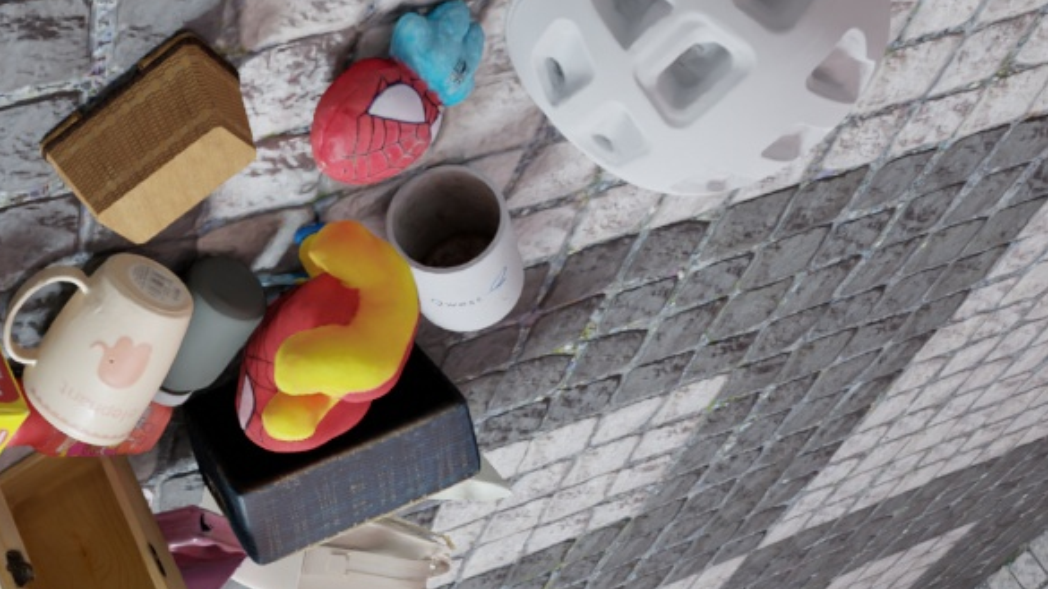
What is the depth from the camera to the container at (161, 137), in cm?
92.4
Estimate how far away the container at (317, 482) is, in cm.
123.0
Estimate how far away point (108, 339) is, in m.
1.01
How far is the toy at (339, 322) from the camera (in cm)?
110.5
